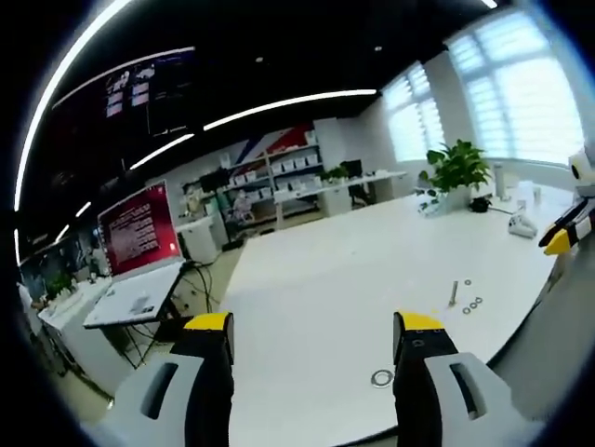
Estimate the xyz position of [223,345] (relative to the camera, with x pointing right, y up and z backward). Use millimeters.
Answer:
(-40, -55, -72)

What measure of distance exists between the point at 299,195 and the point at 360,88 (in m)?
3.458

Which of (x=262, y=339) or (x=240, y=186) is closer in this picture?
(x=262, y=339)

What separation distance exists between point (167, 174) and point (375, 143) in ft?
21.488

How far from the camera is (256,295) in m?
0.582

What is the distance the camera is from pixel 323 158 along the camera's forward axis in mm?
5801

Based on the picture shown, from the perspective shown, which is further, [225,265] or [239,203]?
[239,203]

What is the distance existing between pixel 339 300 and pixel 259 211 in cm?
529.0

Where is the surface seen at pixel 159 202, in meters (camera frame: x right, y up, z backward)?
(-0.453, 0.071, -0.460)

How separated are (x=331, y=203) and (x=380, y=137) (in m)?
2.818

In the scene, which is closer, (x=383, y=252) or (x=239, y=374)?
(x=239, y=374)

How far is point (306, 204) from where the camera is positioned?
550.3 centimetres

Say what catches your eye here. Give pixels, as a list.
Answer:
- smaller white desk [130, 298]
- red screen [139, 228]

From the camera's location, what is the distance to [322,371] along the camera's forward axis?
0.914 feet

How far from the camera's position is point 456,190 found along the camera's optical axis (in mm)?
805

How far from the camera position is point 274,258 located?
0.853 metres

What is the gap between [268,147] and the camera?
5661mm

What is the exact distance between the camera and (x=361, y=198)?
433.9 cm
